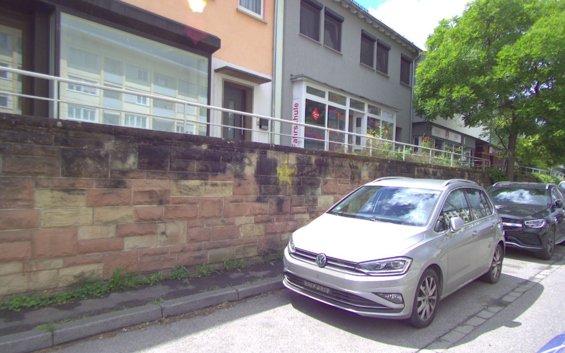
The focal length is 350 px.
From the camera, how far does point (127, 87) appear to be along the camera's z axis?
4149 millimetres

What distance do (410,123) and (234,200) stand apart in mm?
15368

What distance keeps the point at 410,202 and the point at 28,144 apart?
19.8 ft

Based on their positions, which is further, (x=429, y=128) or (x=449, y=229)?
(x=429, y=128)

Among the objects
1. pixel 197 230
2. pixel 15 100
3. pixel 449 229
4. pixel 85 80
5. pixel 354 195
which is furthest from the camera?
pixel 15 100

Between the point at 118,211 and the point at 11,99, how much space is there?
442cm

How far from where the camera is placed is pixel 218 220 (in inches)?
197

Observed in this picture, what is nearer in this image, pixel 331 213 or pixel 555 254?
pixel 331 213

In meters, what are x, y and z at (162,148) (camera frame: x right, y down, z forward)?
(-1.51, -0.34, 4.31)

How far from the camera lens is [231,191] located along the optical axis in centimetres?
516

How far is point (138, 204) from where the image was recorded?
4175mm

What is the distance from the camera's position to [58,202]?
141 inches

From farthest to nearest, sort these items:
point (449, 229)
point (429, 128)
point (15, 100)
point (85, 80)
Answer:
point (429, 128)
point (15, 100)
point (449, 229)
point (85, 80)

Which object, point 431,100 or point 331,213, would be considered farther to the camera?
point 431,100

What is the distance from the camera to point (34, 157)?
11.1ft

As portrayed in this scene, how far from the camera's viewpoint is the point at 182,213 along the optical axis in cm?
457

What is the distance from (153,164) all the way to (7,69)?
1706 millimetres

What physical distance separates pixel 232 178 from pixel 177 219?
3.31 feet

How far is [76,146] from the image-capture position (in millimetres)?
3688

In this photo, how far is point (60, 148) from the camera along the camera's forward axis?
3.56 meters

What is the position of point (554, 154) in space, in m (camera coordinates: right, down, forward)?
(12.73, -0.97, 17.45)

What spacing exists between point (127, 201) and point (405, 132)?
16.3m

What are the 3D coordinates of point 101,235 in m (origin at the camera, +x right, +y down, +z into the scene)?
(-2.08, 0.65, 3.88)
